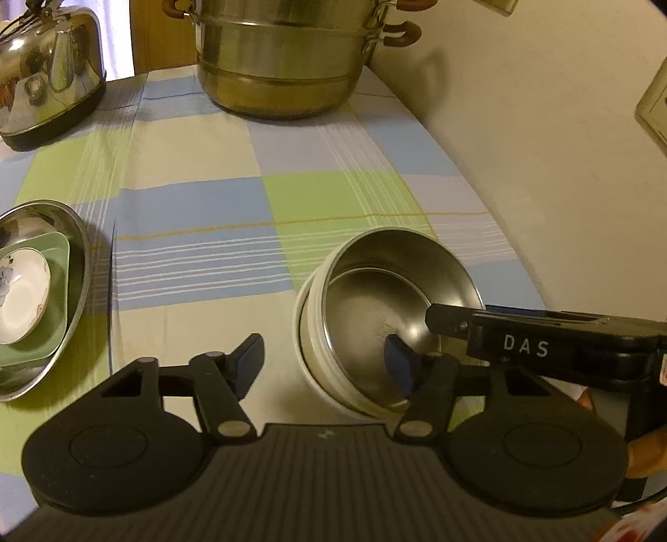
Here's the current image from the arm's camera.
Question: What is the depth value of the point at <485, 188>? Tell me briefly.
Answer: Relative to the camera, the point at <485, 188> sits at a depth of 394 millimetres.

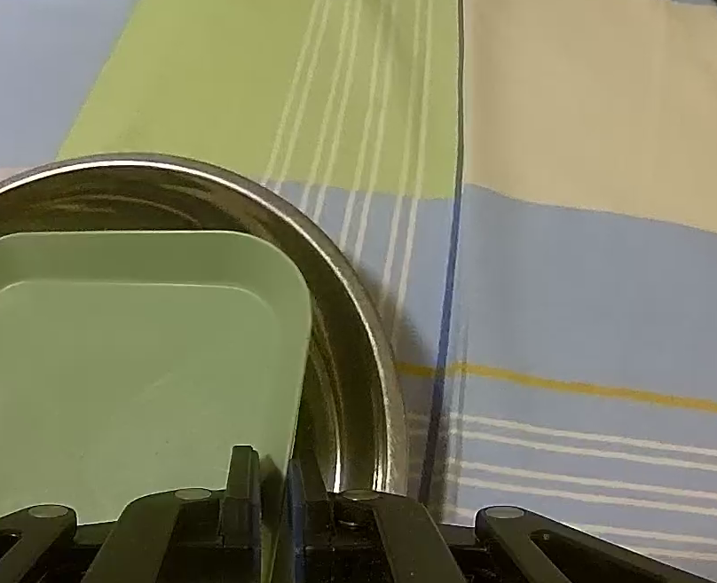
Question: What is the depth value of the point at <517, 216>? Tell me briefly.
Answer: Relative to the camera, the point at <517, 216> sits at a depth of 239 millimetres.

